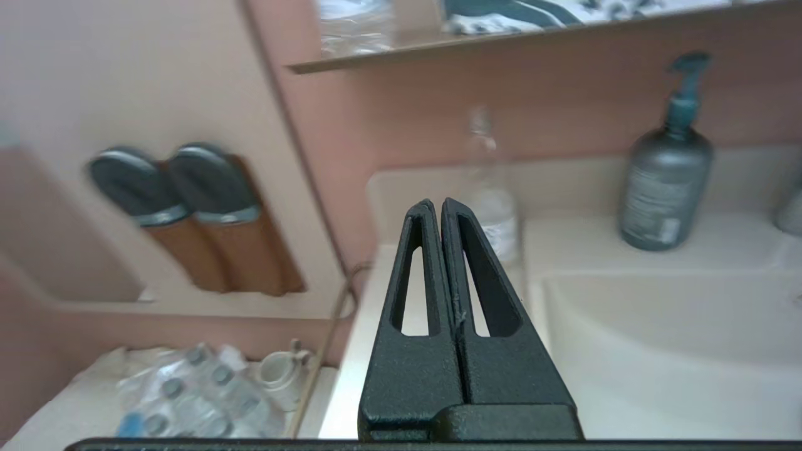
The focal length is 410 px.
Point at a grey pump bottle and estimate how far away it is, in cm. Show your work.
Position in the image: (672, 155)
Edges: (648, 249), (700, 52)
Size in pixels = √((700 - 648)² + (249 - 52)²) = 204 px
True size ≈ 22.0 cm
Distance = focal length × true size / size in pixels = 410 × 22.0 / 204 = 44.2 cm
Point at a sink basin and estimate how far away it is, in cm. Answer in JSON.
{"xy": [675, 345], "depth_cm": 49.2}
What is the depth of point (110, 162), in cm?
58.0
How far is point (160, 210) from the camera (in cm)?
62.0
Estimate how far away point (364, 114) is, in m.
0.533
